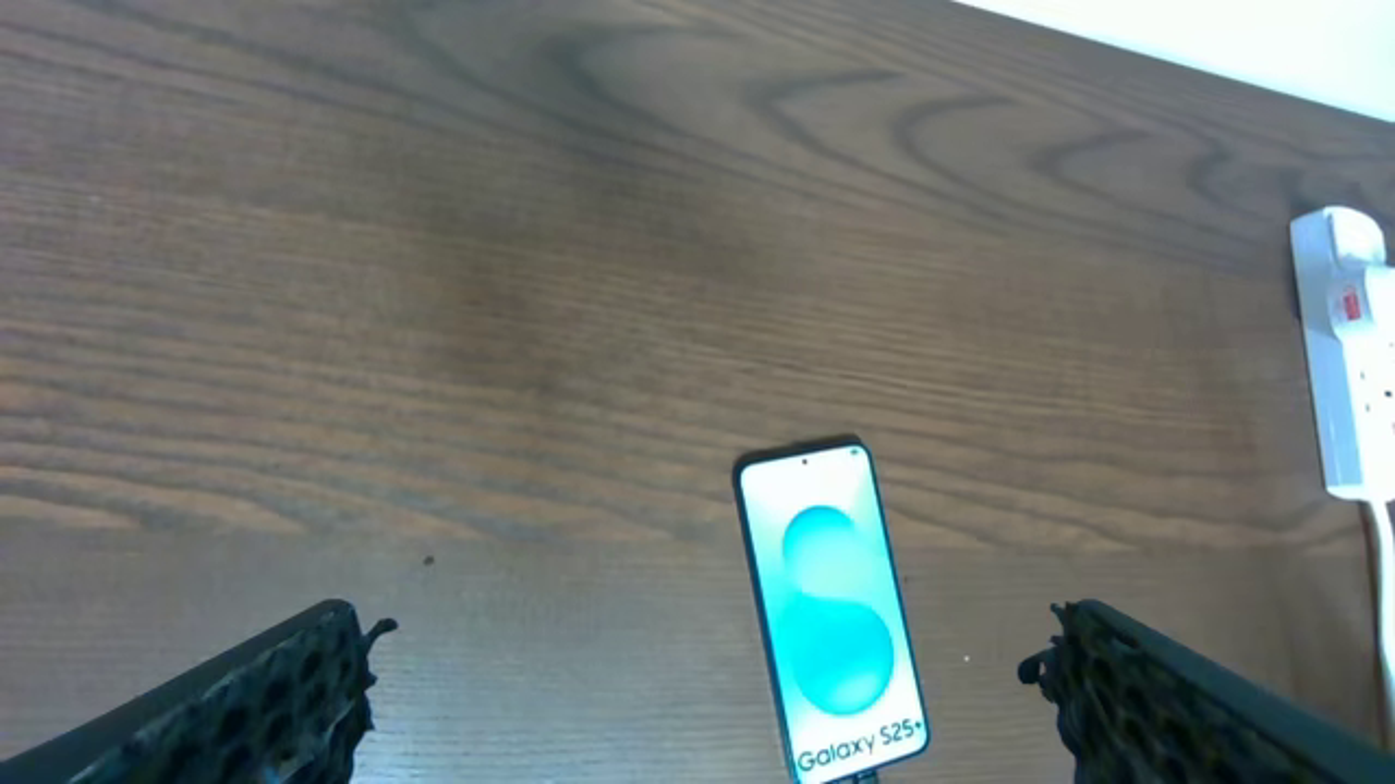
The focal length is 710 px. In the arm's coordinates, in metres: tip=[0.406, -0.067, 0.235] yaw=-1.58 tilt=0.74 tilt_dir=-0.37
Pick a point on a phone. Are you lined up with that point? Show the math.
Phone: pixel (855, 721)
Spot straight below the gripper: (534, 579)
Error right in the image: about 0.156 m
Error up in the image: about -0.068 m
Image right, in the arm's axes = (cos(yaw), sin(yaw)) = (cos(-1.58), sin(-1.58)) = (-0.009, -1.000)
Image up, in the arm's axes = (-sin(yaw), cos(yaw)) = (1.000, -0.009)
Move = error right * image right + error up * image up = 0.156 * (-0.009, -1.000) + (-0.068) * (1.000, -0.009) = (-0.069, -0.155) m
Goal = tip + move = (0.406, -0.067) + (-0.069, -0.155) = (0.337, -0.222) m
Length of the move = sqrt((-0.069)^2 + (-0.155)^2) = 0.170 m
Lined up (within 0.02 m)? 0.170 >= 0.02, so no
